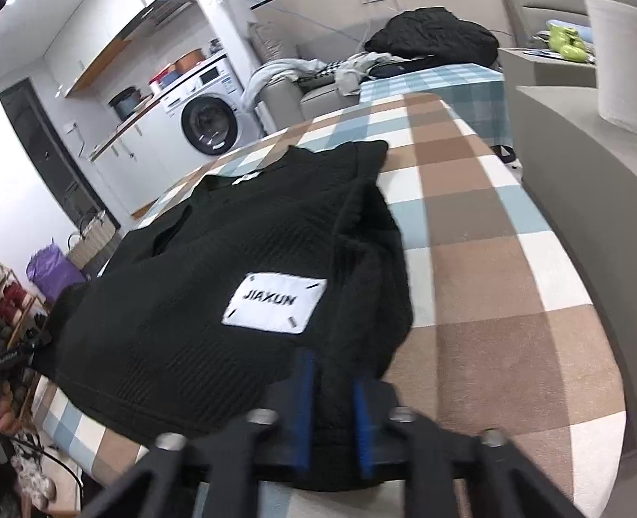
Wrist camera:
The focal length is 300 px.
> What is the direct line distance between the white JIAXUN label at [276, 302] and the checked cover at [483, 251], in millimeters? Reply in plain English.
Measured in 3D, the distance from the white JIAXUN label at [276, 302] to the checked cover at [483, 251] is 141 mm.
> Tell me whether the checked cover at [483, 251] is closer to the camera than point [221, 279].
yes
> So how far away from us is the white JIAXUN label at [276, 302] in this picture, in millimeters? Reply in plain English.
Along the camera's viewing axis, the white JIAXUN label at [276, 302] is 189 mm out.
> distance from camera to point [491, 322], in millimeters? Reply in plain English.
Point [491, 322] is at a depth of 139 mm.
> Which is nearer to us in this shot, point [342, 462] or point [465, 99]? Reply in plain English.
Between point [465, 99] and point [342, 462], the nearer to the camera turns out to be point [342, 462].
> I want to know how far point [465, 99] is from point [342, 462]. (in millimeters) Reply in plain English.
From point [465, 99] to point [342, 462] it is 1162 mm.
